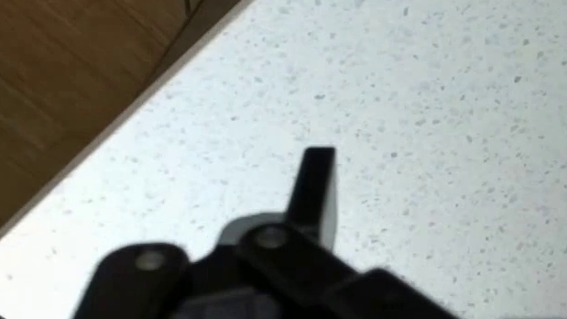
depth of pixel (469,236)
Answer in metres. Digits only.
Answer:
0.371
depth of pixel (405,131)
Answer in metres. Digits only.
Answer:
0.340
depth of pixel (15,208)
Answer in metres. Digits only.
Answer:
1.489
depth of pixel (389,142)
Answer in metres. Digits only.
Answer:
0.345
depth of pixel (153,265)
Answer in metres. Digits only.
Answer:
0.110
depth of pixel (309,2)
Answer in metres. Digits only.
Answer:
0.311
